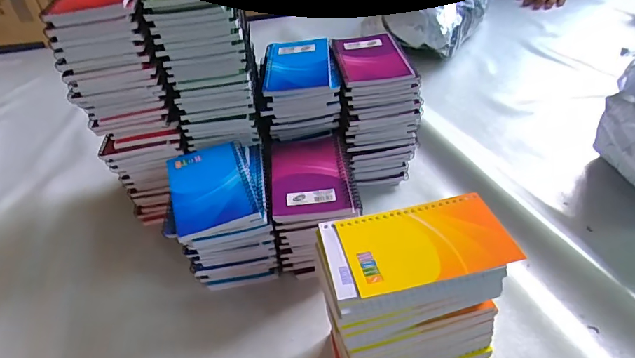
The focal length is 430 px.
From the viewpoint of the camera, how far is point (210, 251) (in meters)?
0.46

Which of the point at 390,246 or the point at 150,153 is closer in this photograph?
the point at 390,246

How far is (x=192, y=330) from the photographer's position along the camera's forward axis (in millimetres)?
465

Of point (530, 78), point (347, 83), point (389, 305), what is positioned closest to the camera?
point (389, 305)

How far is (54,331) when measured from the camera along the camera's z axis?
0.47m

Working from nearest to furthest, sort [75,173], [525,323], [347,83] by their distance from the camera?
[525,323]
[347,83]
[75,173]

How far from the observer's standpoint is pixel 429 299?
323 mm

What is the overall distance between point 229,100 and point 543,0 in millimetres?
963

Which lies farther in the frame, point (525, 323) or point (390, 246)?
point (525, 323)

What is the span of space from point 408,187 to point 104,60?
41.6 centimetres

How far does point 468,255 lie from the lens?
0.33 m

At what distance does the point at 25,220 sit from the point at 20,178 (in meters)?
0.13

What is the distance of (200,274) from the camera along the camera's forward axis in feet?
1.61

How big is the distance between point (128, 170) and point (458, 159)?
0.46m

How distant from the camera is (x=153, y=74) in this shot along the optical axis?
18.59 inches

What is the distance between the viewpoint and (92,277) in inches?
20.68

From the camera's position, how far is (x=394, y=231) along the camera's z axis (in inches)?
14.09

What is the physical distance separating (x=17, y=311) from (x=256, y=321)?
27.9 cm

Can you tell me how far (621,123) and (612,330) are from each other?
0.26 metres

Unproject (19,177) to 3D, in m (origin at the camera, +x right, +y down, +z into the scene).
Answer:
(-0.493, -0.003, 0.717)

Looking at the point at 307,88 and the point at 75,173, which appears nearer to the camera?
the point at 307,88

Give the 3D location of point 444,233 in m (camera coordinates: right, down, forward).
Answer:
(0.103, 0.044, 0.351)

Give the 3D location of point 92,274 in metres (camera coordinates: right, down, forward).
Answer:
(-0.275, 0.117, 0.529)
